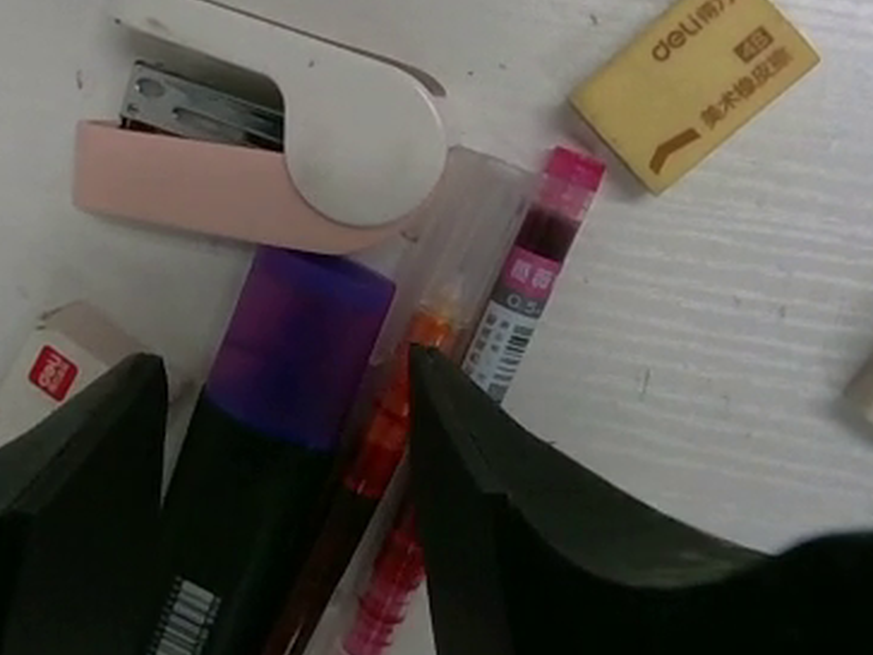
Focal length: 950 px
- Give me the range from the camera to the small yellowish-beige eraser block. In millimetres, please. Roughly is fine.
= 149
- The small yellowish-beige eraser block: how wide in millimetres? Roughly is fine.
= 21
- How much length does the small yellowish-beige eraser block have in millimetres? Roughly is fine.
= 32
